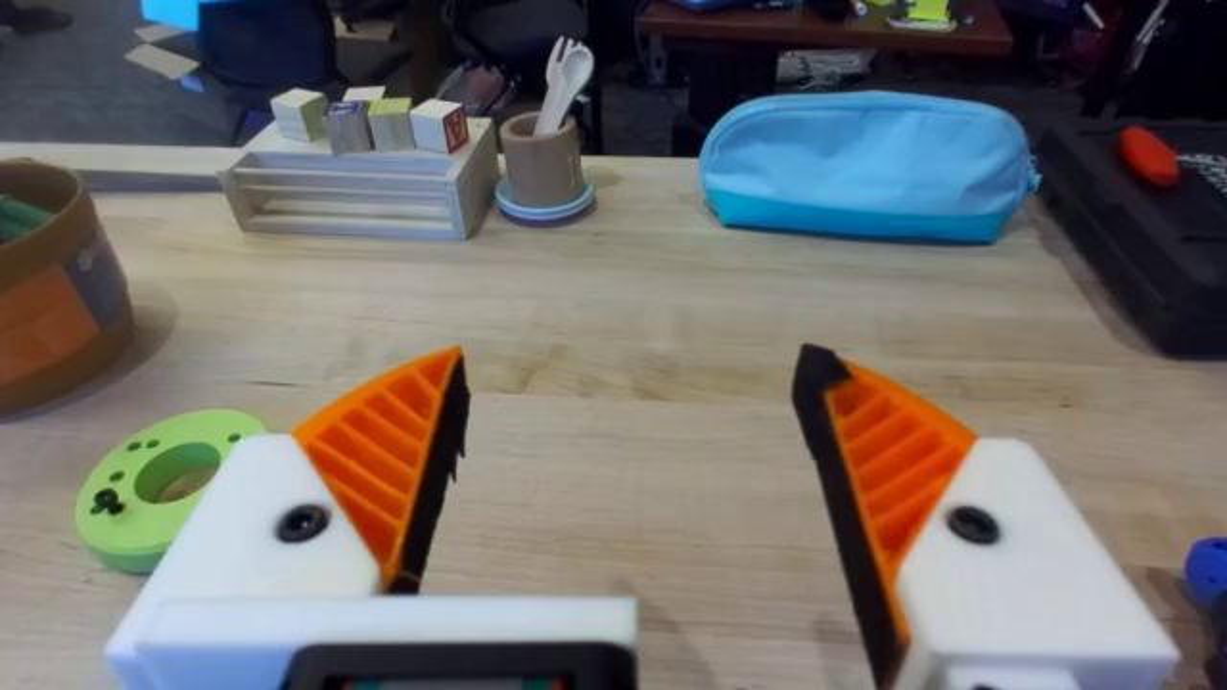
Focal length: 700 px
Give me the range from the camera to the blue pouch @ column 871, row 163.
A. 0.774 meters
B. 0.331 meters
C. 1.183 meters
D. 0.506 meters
D
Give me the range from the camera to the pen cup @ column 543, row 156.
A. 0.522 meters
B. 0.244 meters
A
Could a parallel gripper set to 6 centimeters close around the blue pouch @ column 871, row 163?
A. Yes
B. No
B
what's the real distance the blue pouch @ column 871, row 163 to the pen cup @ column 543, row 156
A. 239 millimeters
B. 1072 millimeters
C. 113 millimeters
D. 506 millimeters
A
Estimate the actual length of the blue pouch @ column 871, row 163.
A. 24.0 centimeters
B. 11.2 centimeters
A
